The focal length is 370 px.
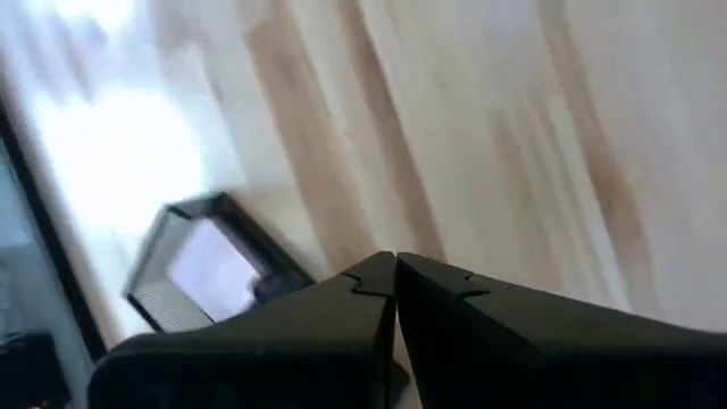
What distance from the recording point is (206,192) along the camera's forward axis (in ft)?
0.99

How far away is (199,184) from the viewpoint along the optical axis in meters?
0.30

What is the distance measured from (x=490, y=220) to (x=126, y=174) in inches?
12.40

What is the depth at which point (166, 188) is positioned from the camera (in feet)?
1.04

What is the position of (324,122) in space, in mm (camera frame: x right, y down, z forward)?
(-28, -58, 248)

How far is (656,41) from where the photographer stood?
0.575 ft

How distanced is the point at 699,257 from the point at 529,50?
0.14 meters

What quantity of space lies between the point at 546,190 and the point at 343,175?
12.7cm

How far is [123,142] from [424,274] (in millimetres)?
344

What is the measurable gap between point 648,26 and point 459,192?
12.2cm

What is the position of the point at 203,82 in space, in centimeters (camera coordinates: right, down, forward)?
(-12.3, -9.5, 27.7)

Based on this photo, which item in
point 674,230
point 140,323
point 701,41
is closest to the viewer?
point 701,41

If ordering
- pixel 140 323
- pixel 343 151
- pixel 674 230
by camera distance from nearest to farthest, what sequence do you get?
pixel 674 230
pixel 343 151
pixel 140 323

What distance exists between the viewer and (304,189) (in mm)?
267

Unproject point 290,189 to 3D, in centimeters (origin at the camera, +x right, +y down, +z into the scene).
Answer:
(-5.6, -1.4, 27.1)

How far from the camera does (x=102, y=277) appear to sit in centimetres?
38.4

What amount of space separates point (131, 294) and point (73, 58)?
0.23 metres

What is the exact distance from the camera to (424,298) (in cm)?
7.6

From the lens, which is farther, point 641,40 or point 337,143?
point 337,143

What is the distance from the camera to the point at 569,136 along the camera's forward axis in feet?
0.65

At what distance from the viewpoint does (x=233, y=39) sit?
0.26 m

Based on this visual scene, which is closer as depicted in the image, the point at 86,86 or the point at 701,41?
the point at 701,41

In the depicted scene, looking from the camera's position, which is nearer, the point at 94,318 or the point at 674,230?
the point at 674,230
